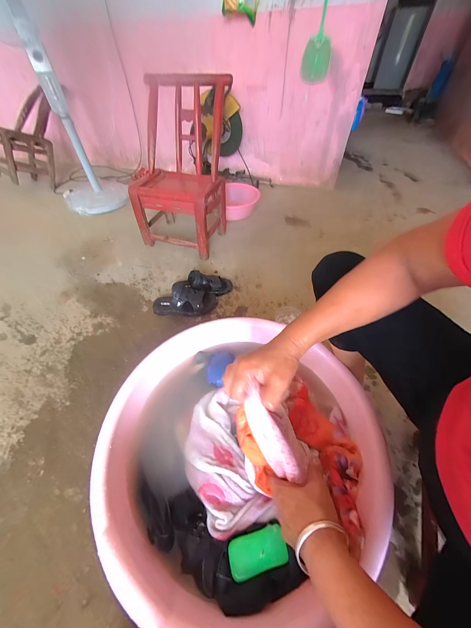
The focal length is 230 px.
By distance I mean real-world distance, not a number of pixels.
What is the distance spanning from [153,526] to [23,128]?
8.567ft

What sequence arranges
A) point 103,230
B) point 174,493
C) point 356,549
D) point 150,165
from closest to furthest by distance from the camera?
point 356,549 < point 174,493 < point 150,165 < point 103,230

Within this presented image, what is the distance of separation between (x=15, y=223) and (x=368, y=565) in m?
1.88

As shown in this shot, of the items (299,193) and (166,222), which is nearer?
(166,222)

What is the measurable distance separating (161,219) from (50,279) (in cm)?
64.9

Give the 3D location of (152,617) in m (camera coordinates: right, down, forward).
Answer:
(-0.116, 0.421, 0.323)

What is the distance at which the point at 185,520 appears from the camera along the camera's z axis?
438 mm

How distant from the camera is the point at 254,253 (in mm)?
1351

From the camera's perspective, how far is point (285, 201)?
1504 mm

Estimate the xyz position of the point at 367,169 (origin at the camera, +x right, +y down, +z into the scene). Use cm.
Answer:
(106.5, -116.7, 187.9)

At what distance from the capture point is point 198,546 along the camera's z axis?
414mm

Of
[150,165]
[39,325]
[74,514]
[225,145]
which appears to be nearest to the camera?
[74,514]

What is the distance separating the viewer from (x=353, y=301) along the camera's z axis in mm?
331

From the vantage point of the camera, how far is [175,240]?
1182mm

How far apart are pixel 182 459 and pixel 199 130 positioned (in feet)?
4.27

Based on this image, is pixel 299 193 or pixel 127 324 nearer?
pixel 127 324

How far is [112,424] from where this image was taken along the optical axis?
19.82 inches

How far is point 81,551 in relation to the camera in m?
0.53

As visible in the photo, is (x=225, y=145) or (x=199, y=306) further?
(x=225, y=145)

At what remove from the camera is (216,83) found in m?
0.93

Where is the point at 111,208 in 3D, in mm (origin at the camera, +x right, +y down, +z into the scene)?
(-778, -660, 1456)

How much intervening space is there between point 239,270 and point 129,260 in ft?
1.84

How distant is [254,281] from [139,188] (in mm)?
655
